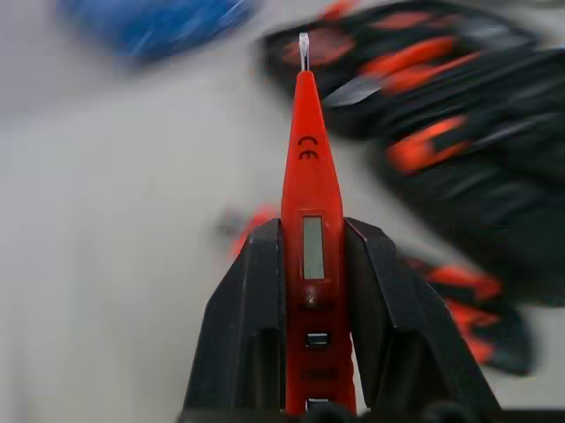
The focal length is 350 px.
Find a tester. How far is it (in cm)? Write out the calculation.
Location: (311, 221)
Edges: (281, 224), (343, 223)
Apparent size = √((343 - 281)² + (224 - 223)²) = 62 px
True size ≈ 1.6 cm
Distance from the camera = focal length · true size / apparent size = 350 · 1.6 / 62 = 9.0 cm
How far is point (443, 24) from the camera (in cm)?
28.3
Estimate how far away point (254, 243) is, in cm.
8.1
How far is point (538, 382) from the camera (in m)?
0.131
